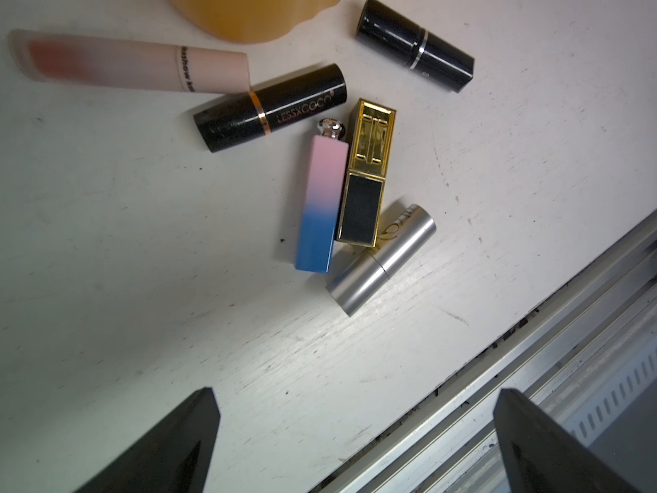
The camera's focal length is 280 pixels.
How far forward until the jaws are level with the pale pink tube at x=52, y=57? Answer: I'd say 7.9 centimetres.
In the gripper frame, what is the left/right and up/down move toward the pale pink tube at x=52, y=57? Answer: Shift 13.4 centimetres to the left and 10.1 centimetres up.
